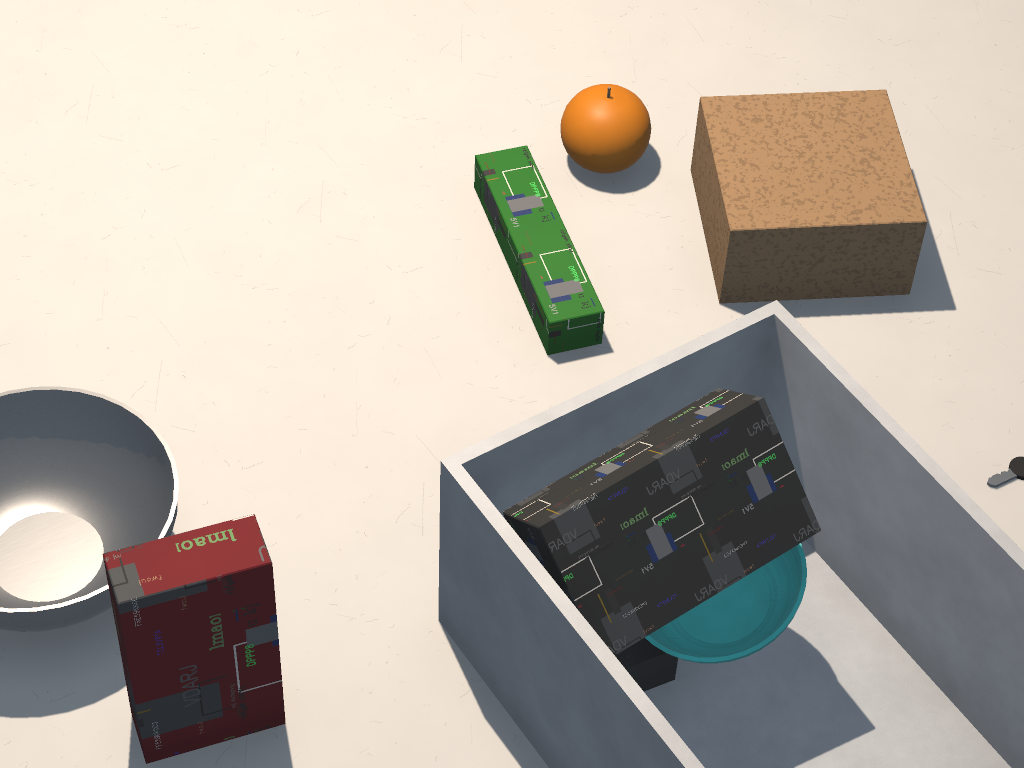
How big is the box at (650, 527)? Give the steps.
Real size ≈ 16.7 cm
Endpoints: (558, 583), (785, 447)
Apparent size = √((785 − 558)² + (583 − 447)²) = 265 px
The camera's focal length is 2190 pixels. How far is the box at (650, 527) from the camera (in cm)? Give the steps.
Depth = focal length × real size ÷ apparent size = 2190 × 16.7 ÷ 265 = 138.0 cm
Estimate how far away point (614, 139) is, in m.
1.712
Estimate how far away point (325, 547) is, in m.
1.505
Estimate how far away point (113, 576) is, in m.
1.269
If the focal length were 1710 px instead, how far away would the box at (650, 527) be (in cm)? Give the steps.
Depth = focal length × real size ÷ apparent size = 1710 × 16.7 ÷ 265 = 107.8 cm
